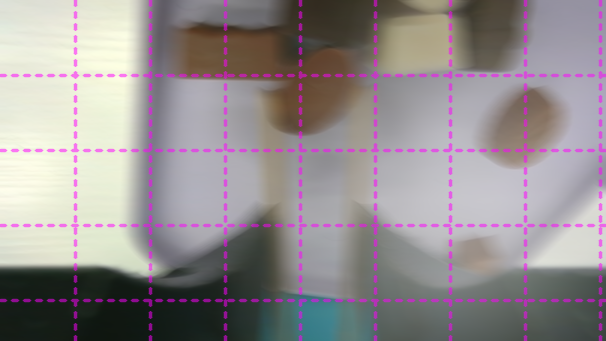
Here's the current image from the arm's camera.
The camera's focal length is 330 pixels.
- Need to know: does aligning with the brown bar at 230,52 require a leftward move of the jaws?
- Yes.
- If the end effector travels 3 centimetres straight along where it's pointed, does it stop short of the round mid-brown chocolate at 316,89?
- No.
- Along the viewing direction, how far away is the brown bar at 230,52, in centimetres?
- Roughly 10.5 centimetres.
